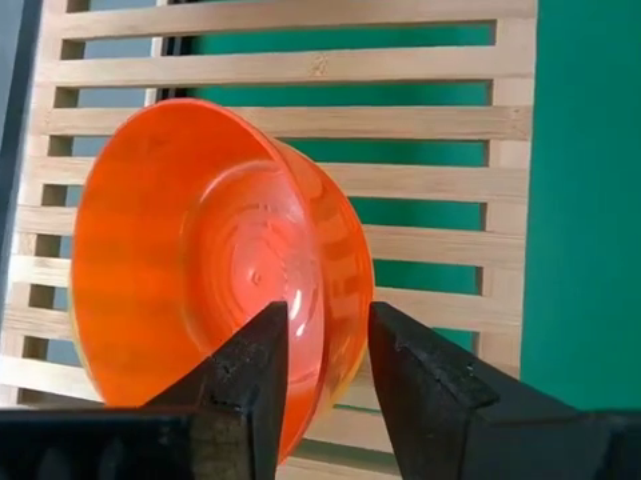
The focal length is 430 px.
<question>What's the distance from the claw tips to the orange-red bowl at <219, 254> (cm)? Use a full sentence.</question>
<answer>The Euclidean distance from the gripper fingertips to the orange-red bowl at <219, 254> is 7.9 cm.</answer>
